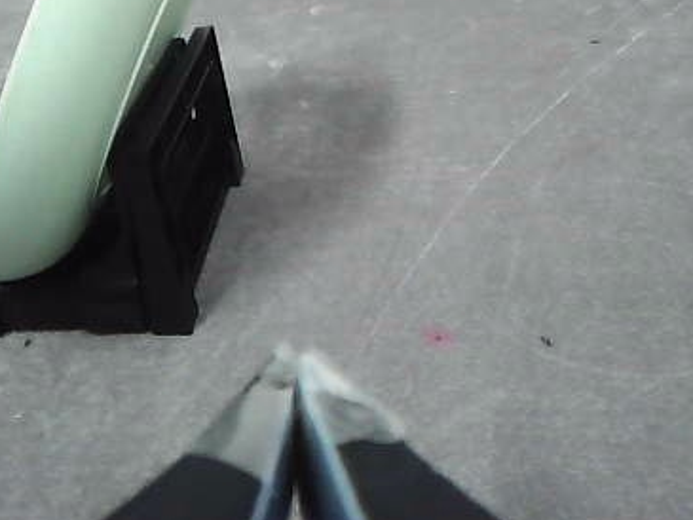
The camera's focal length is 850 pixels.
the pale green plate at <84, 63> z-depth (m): 0.236
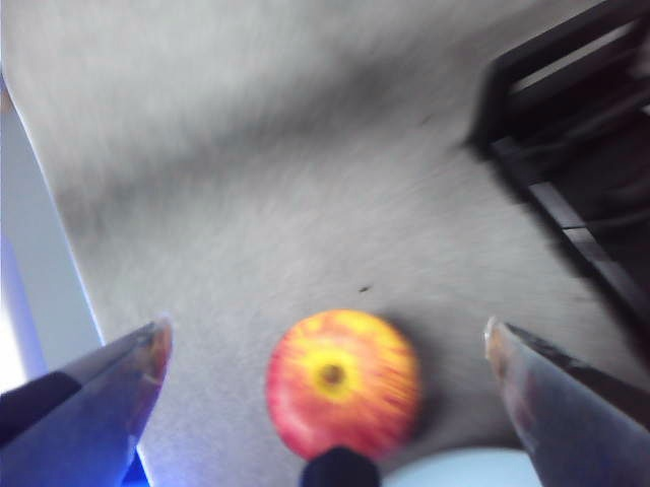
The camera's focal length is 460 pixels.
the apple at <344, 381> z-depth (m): 0.218
